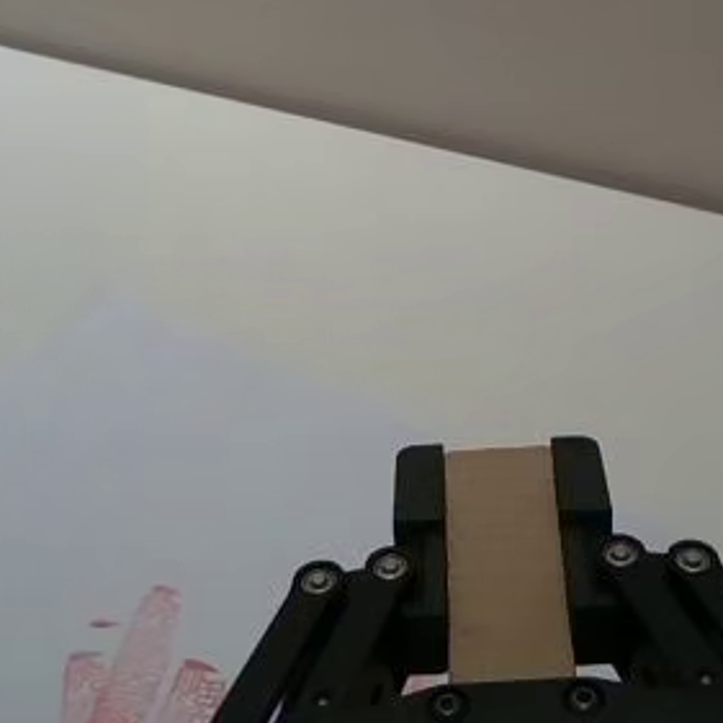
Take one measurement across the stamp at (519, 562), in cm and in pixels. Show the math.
Physical size ≈ 1.6 cm
Opposite edges: (449, 566), (562, 560)
Size in pixels = √((562 − 449)² + (566 − 560)²) = 113 px
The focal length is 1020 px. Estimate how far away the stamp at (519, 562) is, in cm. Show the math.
Distance = focal length × physical size / size in pixels = 1020 × 1.6 / 113 = 14.4 cm
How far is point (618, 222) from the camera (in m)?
0.384
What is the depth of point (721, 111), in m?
0.388
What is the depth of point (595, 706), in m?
0.118
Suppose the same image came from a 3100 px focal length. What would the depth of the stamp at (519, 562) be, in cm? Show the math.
Distance = focal length × physical size / size in pixels = 3100 × 1.6 / 113 = 43.9 cm
